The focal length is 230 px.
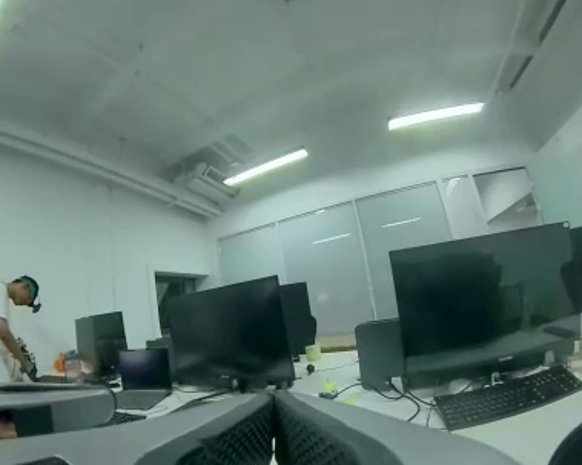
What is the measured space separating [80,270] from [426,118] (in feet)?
14.936

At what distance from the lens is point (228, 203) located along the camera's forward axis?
435.2 cm

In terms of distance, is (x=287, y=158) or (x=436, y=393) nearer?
(x=436, y=393)

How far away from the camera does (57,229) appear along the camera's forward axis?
6.371ft

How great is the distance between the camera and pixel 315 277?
11.425ft

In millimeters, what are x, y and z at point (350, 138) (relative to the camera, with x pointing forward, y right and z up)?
(3809, 990, 1565)

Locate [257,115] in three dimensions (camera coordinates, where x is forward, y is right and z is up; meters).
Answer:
(3.284, -0.464, 1.708)

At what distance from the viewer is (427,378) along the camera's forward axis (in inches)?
25.21

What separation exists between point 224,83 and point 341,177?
2146mm

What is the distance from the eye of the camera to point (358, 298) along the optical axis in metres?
3.201

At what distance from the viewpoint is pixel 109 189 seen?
2.732 metres

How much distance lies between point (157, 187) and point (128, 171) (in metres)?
0.502

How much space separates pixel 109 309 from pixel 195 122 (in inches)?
107.29

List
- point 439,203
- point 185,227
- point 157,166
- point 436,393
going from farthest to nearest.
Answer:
point 185,227 > point 157,166 > point 439,203 > point 436,393

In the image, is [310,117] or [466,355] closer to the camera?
[466,355]

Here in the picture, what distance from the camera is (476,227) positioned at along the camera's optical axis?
113.89 inches

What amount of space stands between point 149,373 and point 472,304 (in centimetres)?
139.6

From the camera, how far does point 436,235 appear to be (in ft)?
10.024

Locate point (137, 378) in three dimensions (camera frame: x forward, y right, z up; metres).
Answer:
(0.904, -0.800, -0.733)

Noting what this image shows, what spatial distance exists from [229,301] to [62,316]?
2.398 m

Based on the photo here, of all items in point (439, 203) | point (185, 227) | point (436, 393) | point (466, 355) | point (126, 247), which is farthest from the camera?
point (185, 227)

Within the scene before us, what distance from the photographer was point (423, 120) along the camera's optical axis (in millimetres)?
2737

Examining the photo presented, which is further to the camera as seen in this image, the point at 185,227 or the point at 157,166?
the point at 185,227
